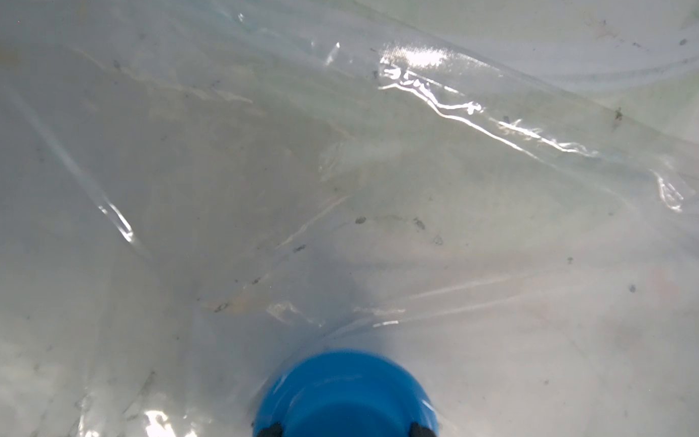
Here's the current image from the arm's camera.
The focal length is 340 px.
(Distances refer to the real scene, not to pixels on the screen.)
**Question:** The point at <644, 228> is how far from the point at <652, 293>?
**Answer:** 2.5 centimetres

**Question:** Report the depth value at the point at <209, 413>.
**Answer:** 10.8 centimetres

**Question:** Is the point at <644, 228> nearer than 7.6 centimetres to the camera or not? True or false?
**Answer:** false

